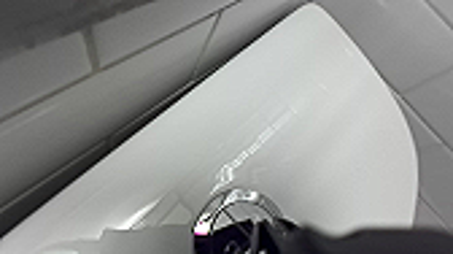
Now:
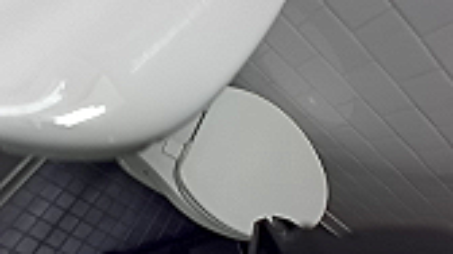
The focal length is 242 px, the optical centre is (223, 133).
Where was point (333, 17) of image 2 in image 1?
[431, 216]
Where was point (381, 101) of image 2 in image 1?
out of view
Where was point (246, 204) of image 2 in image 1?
out of view
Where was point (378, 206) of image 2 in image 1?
out of view
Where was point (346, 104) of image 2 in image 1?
out of view
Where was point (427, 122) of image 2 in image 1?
out of view
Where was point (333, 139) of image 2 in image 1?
out of view
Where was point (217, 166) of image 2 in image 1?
out of view
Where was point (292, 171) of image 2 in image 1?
out of view
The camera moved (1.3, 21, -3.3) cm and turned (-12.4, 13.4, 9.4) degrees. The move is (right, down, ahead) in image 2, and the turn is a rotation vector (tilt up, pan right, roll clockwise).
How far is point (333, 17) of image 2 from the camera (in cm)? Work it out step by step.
In image 1: (431, 216)
Lens distortion: small
Corrected for the turn = (431, 216) rotated by (12.4, -13.4, -9.4) degrees = (348, 129)
Parallax in y = 129 - 17 = 112 px
Pixels from centre = 129 - 133 = -4 px
Depth = (focal length · move down - pixels from centre · move ahead) / parallax = (242 · 21 - (-4) · (-3.3)) / 112 = (5082 - 13.2) / 112 = 5068.8 / 112 = 45.3 cm
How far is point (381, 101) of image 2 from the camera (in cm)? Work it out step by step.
In image 1: out of view, so can't triangulate
Depth by eye ≈ 54.4 cm
